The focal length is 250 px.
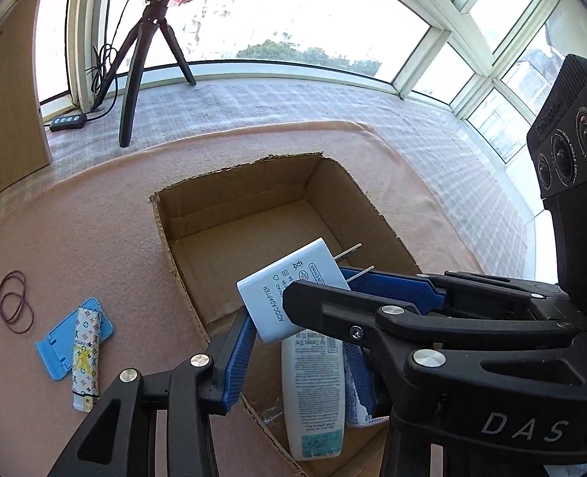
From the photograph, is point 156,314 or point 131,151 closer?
point 156,314

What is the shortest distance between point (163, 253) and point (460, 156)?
840 mm

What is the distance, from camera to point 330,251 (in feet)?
0.813

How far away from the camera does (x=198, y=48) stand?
339 millimetres

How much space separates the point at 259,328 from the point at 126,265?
0.147 m

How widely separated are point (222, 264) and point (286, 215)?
0.086 metres

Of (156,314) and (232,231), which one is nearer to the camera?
(156,314)

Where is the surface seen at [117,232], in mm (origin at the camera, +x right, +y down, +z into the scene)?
(-162, -7, 187)

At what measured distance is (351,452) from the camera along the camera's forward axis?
14.7 centimetres

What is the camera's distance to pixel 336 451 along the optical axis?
12.5 cm

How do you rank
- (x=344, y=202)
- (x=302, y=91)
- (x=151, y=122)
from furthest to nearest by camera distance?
(x=302, y=91) > (x=151, y=122) > (x=344, y=202)

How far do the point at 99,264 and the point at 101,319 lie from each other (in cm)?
5.3

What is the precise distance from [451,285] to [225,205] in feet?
0.598

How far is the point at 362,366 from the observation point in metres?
0.072

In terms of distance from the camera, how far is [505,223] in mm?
542

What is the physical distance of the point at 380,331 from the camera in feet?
0.212

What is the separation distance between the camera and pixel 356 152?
37.6 cm

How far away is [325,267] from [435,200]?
0.375 meters

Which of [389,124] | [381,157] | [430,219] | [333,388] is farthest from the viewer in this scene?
[389,124]

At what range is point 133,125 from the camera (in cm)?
26.0

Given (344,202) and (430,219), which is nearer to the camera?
(344,202)

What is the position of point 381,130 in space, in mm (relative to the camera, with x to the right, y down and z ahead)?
(188, -233, 475)

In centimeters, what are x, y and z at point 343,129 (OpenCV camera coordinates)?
(8.7, -19.2, 40.2)
